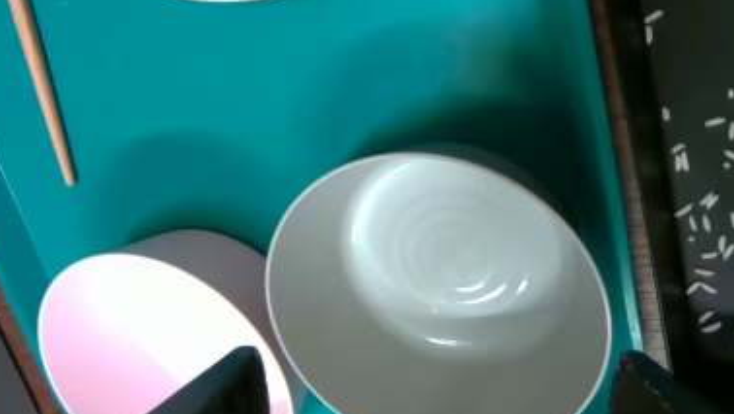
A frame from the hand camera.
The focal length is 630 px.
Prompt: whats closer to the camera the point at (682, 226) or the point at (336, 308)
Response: The point at (682, 226).

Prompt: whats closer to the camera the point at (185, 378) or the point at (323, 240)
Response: The point at (323, 240).

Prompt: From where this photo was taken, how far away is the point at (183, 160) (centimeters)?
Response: 28.6 cm.

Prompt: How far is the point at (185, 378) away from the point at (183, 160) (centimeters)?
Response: 11.8 cm.

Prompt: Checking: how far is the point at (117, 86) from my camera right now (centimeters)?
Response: 28.2 cm.

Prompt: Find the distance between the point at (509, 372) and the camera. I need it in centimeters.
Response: 25.1 cm.

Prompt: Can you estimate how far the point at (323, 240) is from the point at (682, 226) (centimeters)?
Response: 13.4 cm.

